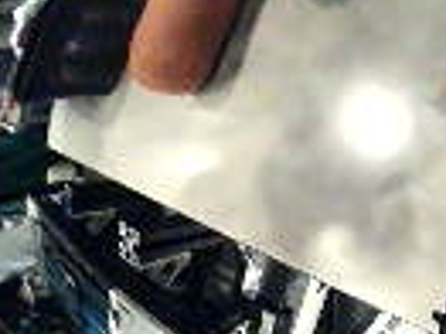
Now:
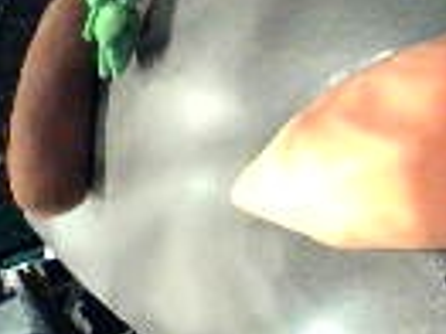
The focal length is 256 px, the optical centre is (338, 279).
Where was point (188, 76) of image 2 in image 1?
[381, 16]
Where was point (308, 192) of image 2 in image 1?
out of view
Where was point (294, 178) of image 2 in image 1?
out of view
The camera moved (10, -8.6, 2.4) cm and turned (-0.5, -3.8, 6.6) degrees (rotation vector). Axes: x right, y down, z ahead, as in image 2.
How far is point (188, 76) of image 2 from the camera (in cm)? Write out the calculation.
Match in image 1: (381, 16)
Lens distortion: too large to triangulate
Depth by eye: about 10.4 cm
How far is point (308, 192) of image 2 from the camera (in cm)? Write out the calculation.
Match in image 1: out of view, so can't triangulate
Depth by eye: about 6.2 cm
